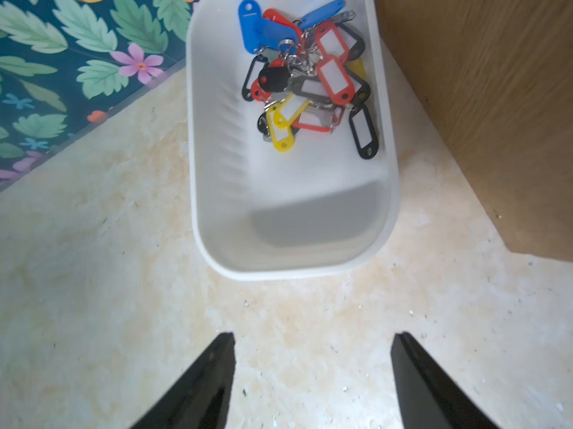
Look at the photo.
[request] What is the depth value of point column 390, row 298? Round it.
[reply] 8in
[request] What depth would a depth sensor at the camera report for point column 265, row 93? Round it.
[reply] 10in
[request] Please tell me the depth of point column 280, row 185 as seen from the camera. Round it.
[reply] 10in
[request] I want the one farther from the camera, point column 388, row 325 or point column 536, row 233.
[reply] point column 388, row 325
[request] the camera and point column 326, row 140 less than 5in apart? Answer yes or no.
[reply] no
